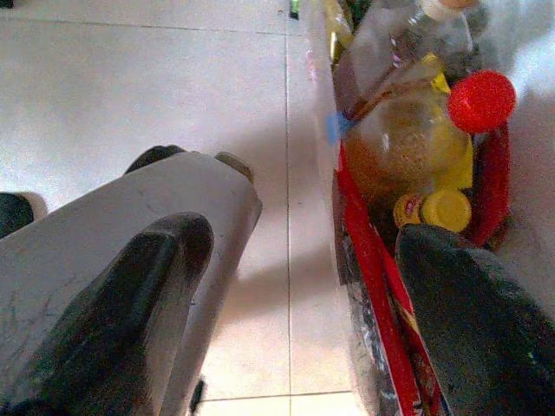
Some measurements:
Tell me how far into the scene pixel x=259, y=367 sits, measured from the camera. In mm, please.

600 mm.

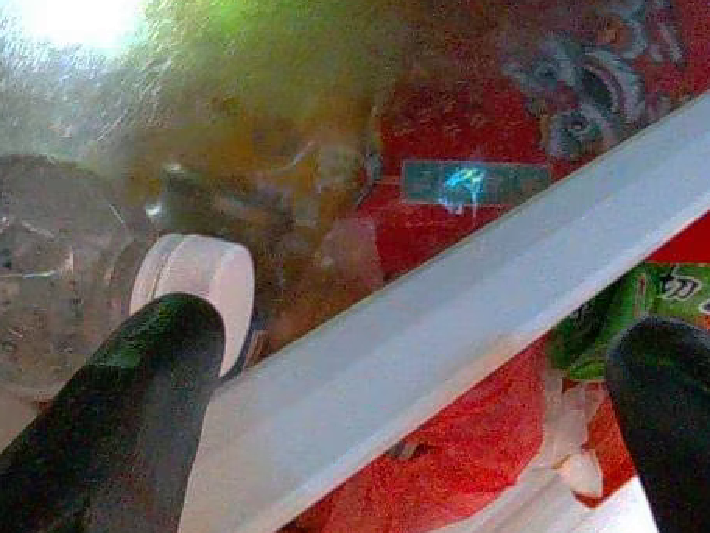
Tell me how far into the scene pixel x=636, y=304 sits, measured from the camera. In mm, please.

298 mm.

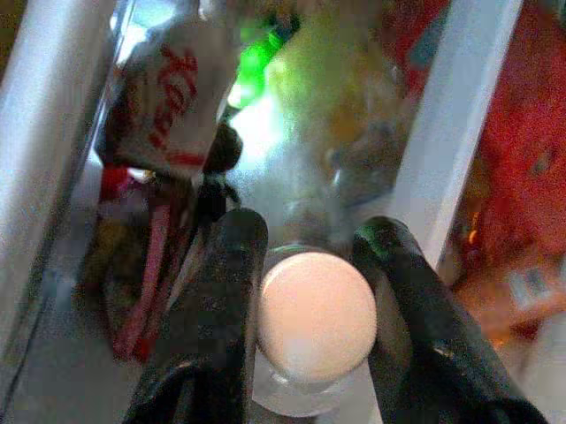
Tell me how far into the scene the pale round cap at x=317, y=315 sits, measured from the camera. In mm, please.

74 mm.

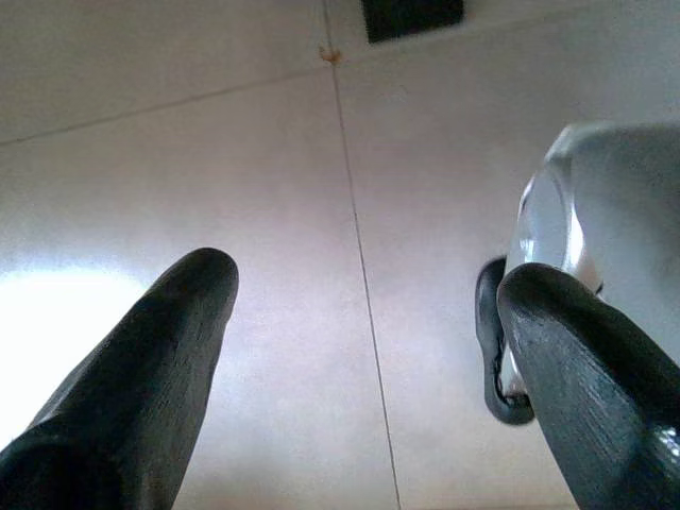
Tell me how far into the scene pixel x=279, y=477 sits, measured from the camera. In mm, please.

613 mm.

